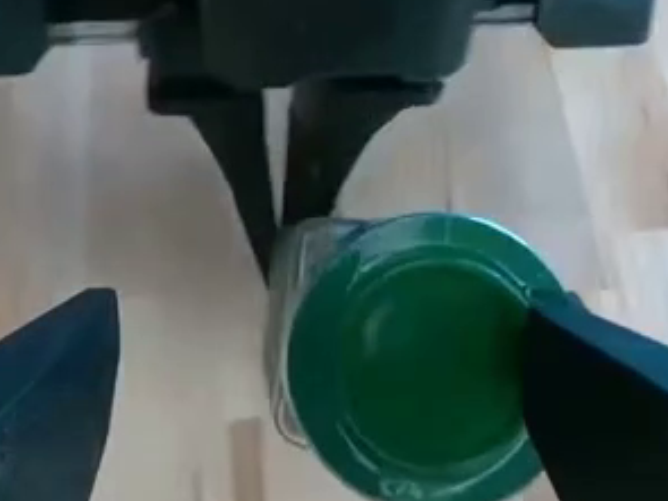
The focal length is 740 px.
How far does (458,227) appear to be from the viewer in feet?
0.344

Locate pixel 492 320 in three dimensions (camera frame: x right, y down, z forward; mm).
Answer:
(21, 9, 104)

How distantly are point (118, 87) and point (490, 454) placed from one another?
0.655 ft

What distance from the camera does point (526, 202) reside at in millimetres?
267

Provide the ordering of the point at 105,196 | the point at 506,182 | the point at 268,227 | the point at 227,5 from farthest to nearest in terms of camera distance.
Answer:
the point at 506,182 > the point at 105,196 > the point at 268,227 > the point at 227,5

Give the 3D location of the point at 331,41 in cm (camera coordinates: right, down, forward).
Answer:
(-0.1, -3.6, 12.5)

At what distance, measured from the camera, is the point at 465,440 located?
10.6cm

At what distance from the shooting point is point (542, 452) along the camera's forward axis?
10.2 cm

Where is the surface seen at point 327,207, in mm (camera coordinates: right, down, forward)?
(-2, -12, 209)

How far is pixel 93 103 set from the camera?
25.3 cm

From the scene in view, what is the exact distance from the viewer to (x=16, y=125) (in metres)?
0.246

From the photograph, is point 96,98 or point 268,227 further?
point 96,98

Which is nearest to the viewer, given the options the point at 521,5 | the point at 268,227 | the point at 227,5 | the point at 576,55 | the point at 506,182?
the point at 227,5

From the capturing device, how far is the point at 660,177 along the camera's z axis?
10.93 inches

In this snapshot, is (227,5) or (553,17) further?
(553,17)

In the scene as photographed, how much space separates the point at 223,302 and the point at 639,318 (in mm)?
138

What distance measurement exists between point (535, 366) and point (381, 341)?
0.020m

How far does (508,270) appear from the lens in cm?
10.5

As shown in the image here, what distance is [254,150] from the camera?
7.46 inches

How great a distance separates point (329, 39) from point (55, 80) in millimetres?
165

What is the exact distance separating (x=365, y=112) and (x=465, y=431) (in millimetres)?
100

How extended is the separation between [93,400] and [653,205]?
0.234 metres

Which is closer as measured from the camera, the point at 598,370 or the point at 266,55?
the point at 598,370
